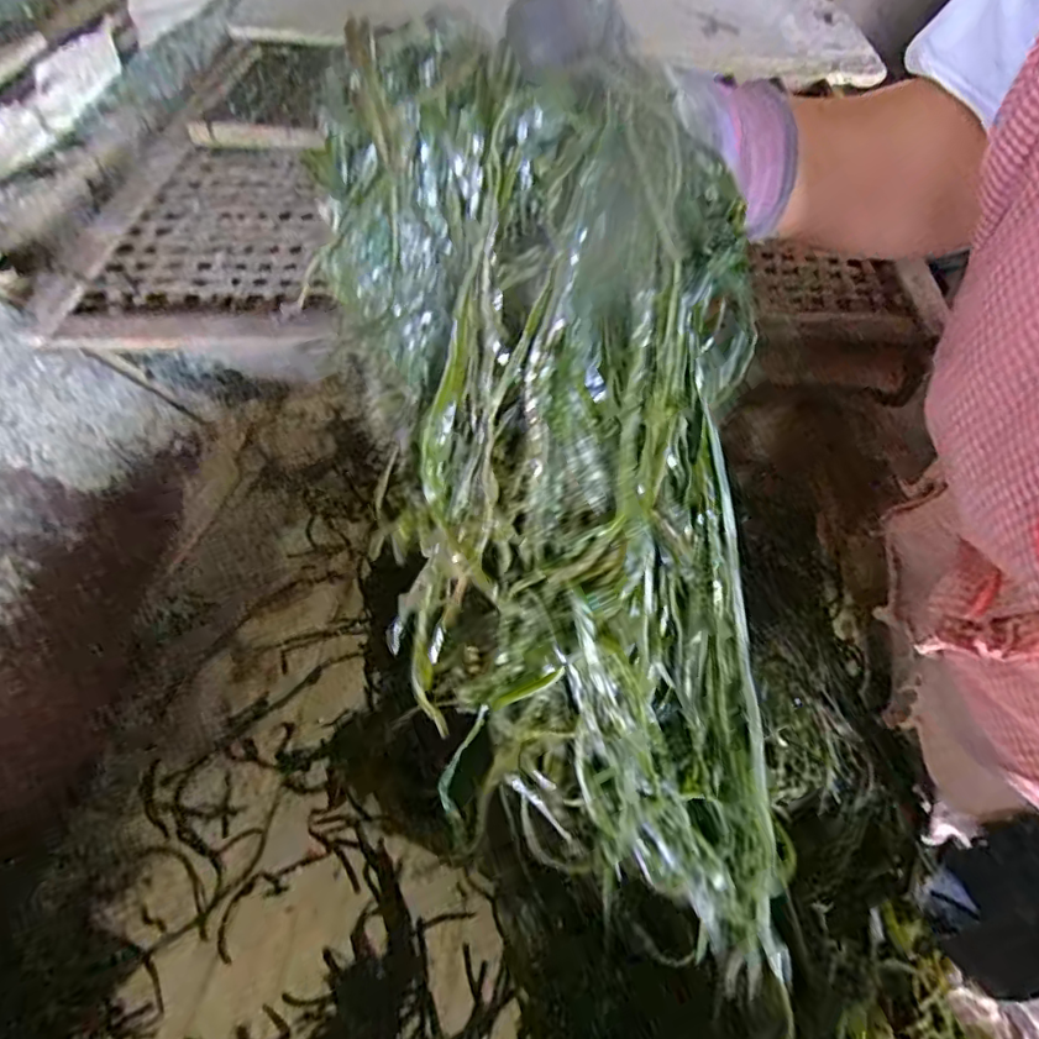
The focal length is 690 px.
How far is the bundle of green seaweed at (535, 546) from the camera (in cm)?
27.2
